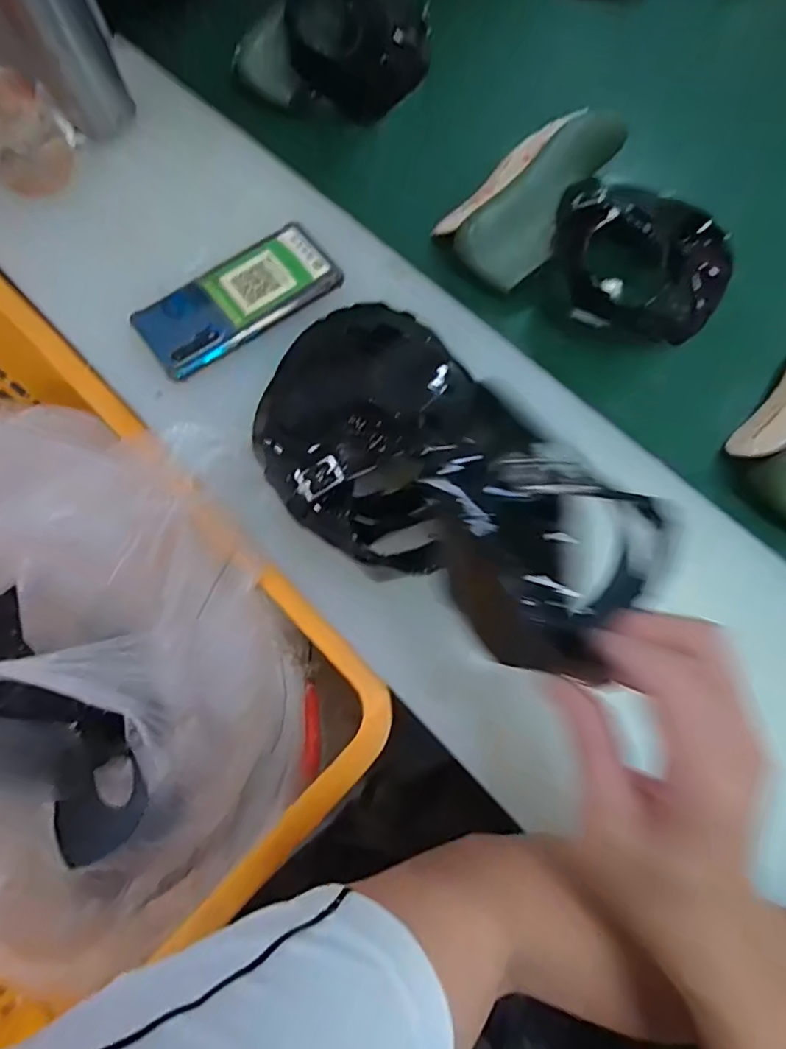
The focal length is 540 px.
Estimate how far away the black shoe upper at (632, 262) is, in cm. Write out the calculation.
Edge pixels: (553, 257), (733, 257)
Actual span across the line of sight ≈ 14.7 cm
Span in pixels = 733 − 553 = 180 px
Depth = focal length × actual span ÷ span in pixels = 540 × 14.7 ÷ 180 = 44.1 cm
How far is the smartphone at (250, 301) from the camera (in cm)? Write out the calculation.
Edge pixels: (150, 352), (321, 248)
Actual span across the line of sight ≈ 15.5 cm
Span in pixels = √((321 − 150)² + (352 − 248)²) = 200 px
Depth = focal length × actual span ÷ span in pixels = 540 × 15.5 ÷ 200 = 41.9 cm
